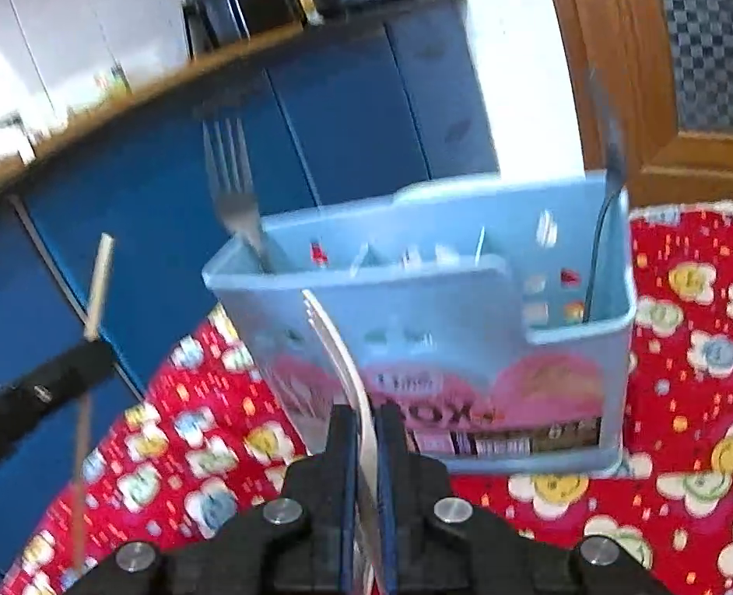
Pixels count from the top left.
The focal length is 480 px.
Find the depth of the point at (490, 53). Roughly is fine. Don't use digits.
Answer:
One thousand two hundred fifty-seven millimetres
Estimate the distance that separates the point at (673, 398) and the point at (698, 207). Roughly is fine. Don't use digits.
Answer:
Two hundred eleven millimetres
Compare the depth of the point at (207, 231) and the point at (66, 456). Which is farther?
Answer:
The point at (207, 231)
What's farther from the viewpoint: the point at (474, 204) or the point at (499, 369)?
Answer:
The point at (474, 204)
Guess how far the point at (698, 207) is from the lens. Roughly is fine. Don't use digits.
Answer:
Three hundred forty-five millimetres
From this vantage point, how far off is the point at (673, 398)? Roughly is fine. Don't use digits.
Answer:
Two hundred thirty-six millimetres
